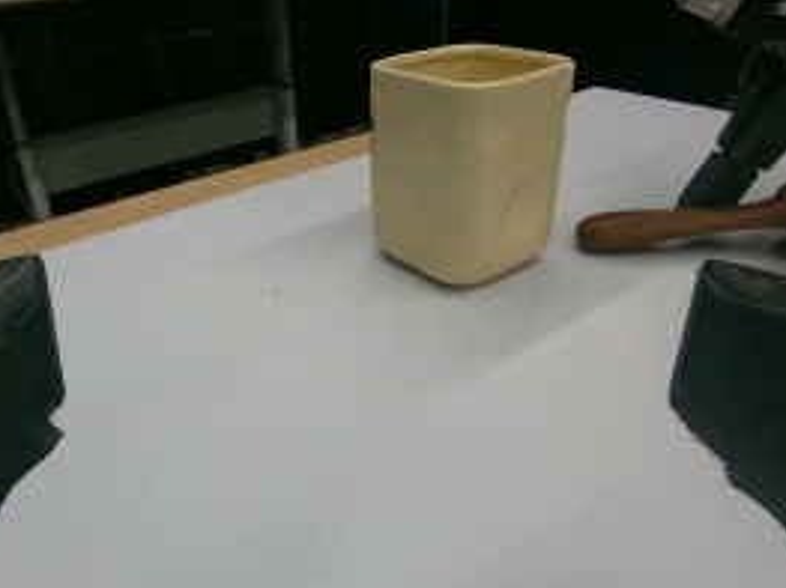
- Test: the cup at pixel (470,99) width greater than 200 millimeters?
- nope
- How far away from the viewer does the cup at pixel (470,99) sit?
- I'd estimate 29.3 centimeters.
